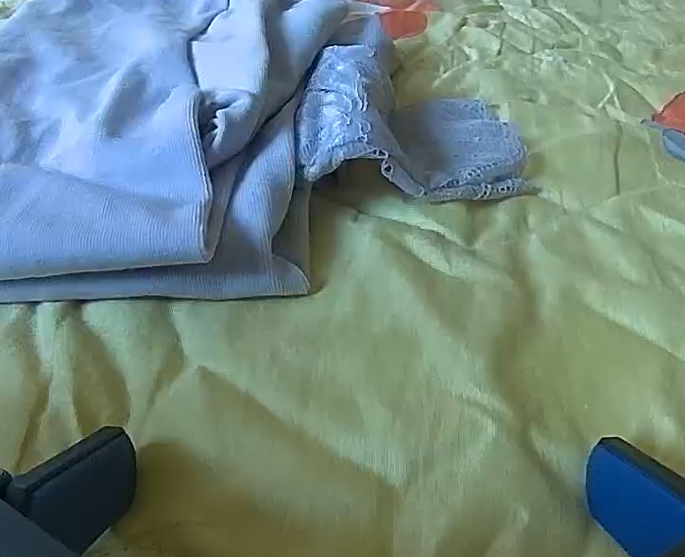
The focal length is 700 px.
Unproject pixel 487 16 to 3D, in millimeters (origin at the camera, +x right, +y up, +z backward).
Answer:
(84, 153, -386)

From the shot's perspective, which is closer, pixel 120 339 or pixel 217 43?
pixel 120 339

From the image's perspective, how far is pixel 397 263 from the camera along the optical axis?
0.20 metres

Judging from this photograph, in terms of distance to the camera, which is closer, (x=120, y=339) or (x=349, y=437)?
(x=349, y=437)

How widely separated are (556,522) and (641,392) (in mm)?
47

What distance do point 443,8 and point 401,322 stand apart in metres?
0.28

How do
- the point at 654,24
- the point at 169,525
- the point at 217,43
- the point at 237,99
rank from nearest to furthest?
the point at 169,525
the point at 237,99
the point at 217,43
the point at 654,24

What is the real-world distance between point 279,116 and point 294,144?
0.01 m

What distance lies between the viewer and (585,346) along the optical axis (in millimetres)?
175

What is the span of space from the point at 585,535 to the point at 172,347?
0.11 meters

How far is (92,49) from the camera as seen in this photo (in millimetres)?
274

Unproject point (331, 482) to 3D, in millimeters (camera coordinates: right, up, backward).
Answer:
(-3, -43, -143)

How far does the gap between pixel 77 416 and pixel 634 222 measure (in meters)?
0.18

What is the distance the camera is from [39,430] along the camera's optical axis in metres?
0.15

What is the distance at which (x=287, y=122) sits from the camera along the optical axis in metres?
0.22

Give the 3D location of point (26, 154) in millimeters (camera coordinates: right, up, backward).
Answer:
(-104, 40, -213)

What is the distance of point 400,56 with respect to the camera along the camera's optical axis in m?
0.32

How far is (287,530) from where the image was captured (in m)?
0.13

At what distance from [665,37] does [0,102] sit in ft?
1.22

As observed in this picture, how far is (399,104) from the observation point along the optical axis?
0.925 ft

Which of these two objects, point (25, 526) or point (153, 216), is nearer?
point (25, 526)

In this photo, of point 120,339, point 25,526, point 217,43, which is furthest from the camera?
point 217,43

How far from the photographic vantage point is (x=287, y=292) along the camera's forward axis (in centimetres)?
18.6
